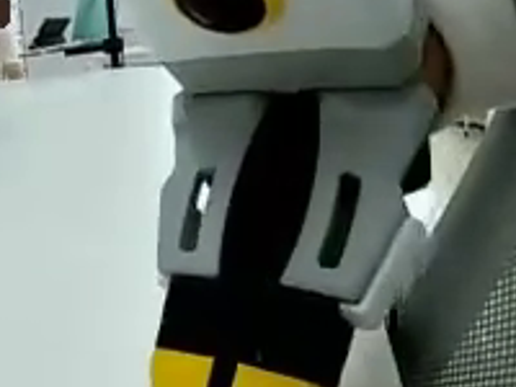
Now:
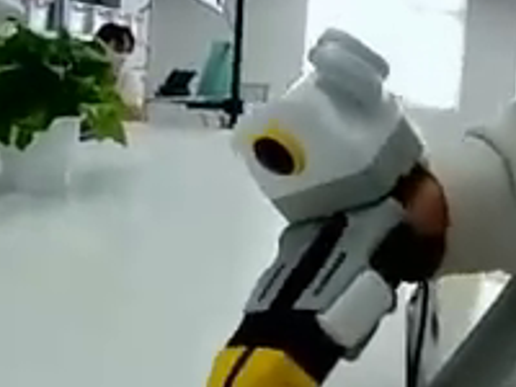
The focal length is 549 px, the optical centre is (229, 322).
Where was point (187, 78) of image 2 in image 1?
[60, 26]
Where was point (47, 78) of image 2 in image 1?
out of view
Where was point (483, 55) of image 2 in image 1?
out of view
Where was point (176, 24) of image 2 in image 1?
out of view
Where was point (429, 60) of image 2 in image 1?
out of view
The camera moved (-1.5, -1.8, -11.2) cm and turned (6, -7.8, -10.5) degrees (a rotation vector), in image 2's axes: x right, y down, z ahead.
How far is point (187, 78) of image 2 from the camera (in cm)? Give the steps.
In image 1: (60, 26)
Lens distortion: too large to triangulate
Depth ≈ 206.7 cm
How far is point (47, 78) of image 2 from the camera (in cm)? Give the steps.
In image 1: out of view, so can't triangulate
Depth ≈ 75.5 cm
